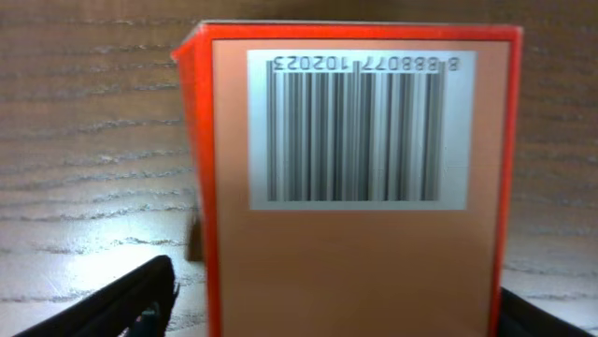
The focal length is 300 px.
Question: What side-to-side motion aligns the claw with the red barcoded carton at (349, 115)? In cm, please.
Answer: 1.0 centimeters to the right

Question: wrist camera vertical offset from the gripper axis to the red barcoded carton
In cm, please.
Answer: 5.7 centimeters up

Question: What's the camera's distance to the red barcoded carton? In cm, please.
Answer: Approximately 5.5 centimeters

